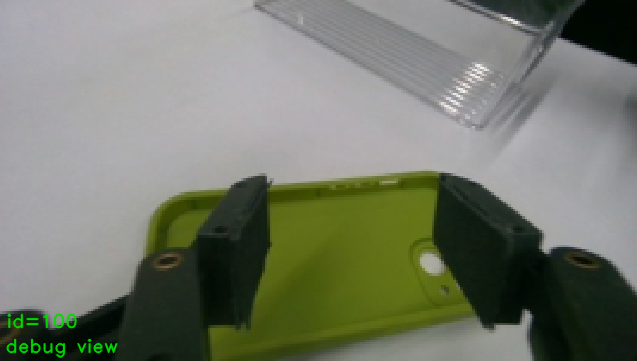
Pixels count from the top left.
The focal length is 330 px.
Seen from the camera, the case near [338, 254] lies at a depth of 15 cm.
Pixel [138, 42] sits 26 cm from the camera.
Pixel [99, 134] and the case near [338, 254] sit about 16 cm from each other.
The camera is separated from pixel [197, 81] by 23 cm.
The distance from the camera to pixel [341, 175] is 19 cm.
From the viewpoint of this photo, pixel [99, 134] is 19 cm away.
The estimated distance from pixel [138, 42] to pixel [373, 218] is 23 cm.
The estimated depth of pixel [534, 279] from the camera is 7 cm.
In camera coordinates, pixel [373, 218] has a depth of 17 cm.
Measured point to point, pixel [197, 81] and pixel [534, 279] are 23 cm apart.
